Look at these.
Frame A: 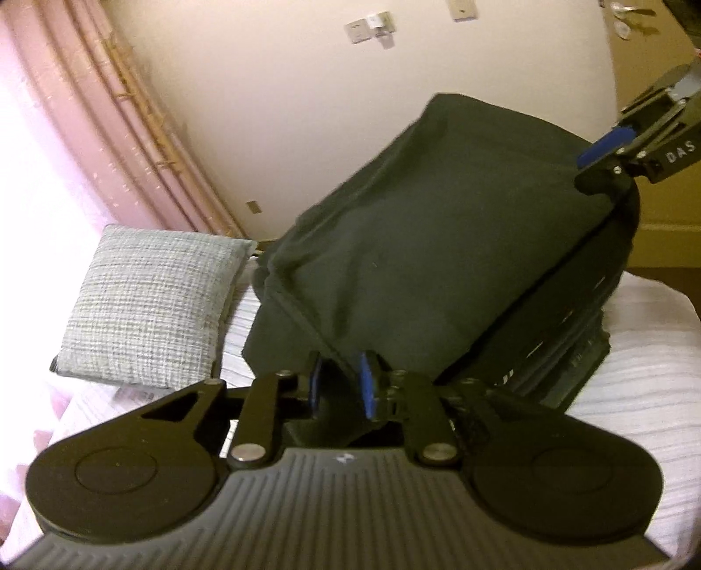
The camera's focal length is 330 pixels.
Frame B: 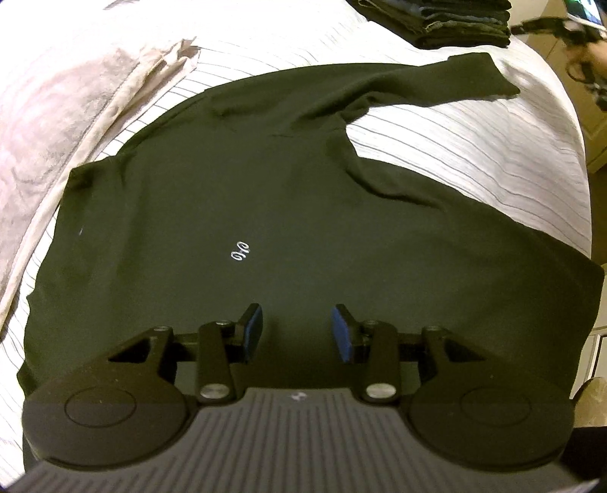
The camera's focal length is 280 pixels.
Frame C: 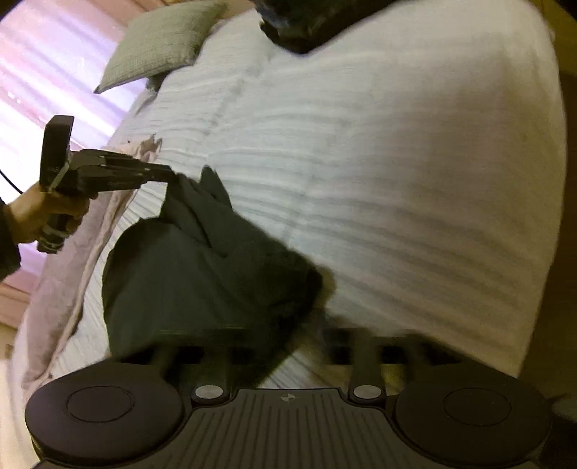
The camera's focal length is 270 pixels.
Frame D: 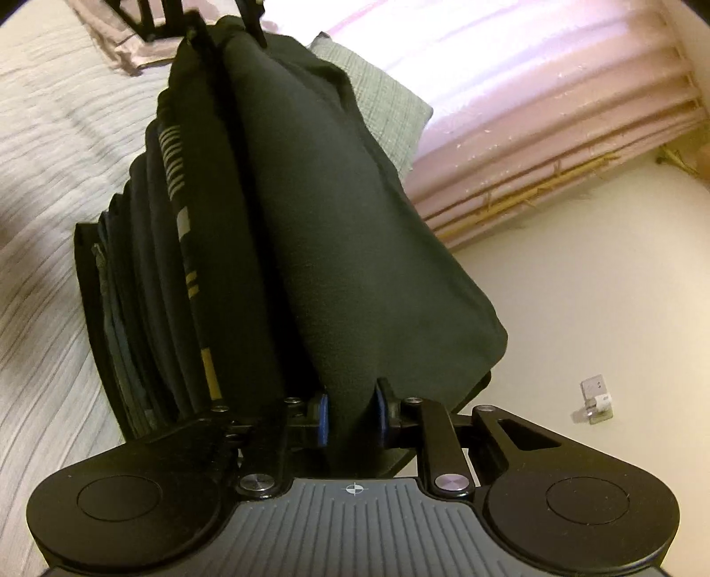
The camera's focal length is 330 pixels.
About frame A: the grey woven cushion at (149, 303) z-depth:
59 centimetres.
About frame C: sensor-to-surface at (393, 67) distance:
27 centimetres.
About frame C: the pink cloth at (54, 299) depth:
49 centimetres.
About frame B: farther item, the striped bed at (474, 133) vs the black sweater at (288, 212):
The striped bed.
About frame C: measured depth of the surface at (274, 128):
34 centimetres.
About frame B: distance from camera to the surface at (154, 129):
25 centimetres.
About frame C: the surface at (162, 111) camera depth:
62 centimetres.
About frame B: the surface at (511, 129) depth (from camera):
26 centimetres.
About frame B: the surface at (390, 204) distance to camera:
21 centimetres.
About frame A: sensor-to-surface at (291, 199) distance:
171 centimetres.
